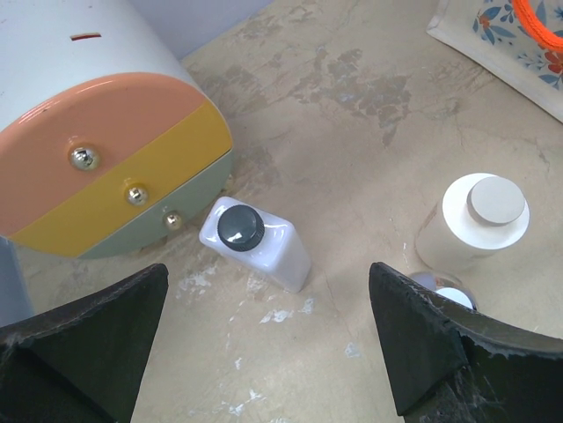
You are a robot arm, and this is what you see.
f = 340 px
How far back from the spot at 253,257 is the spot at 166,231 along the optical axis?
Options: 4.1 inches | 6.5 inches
6.5 inches
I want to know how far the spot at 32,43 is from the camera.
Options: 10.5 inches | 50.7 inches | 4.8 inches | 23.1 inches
10.5 inches
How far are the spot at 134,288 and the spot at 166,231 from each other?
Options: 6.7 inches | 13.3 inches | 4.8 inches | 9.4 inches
13.3 inches
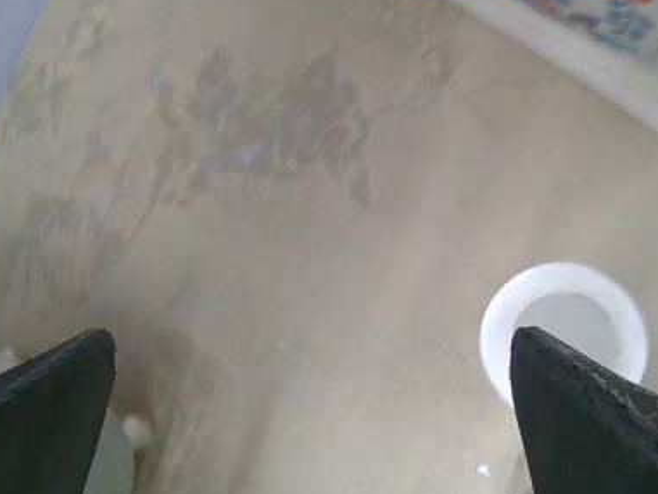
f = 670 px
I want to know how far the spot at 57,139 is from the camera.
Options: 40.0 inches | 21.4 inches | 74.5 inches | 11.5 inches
21.4 inches
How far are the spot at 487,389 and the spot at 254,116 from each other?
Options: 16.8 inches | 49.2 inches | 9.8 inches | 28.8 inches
9.8 inches
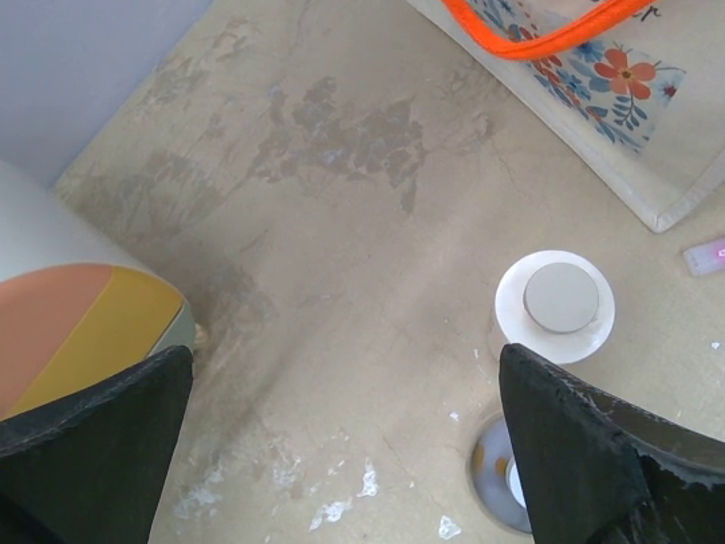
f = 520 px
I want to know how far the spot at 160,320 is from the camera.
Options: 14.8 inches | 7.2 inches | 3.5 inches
14.8 inches
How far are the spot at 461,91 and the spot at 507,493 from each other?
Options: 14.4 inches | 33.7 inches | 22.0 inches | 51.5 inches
14.4 inches
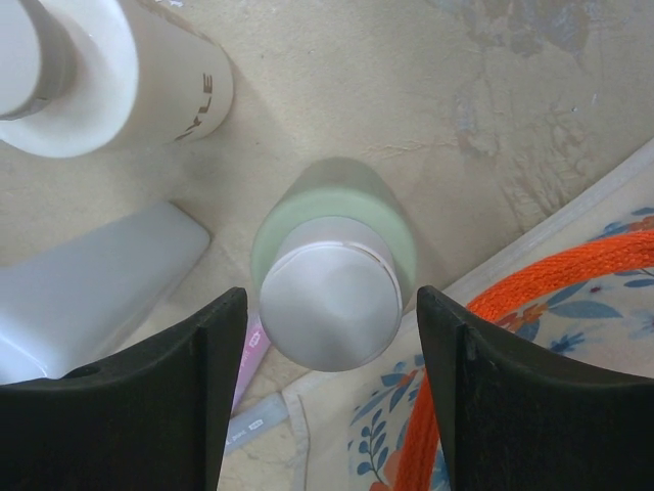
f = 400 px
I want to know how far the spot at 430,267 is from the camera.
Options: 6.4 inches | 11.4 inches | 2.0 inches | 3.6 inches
11.4 inches
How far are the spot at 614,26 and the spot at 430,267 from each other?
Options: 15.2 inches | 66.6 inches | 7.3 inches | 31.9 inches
7.3 inches
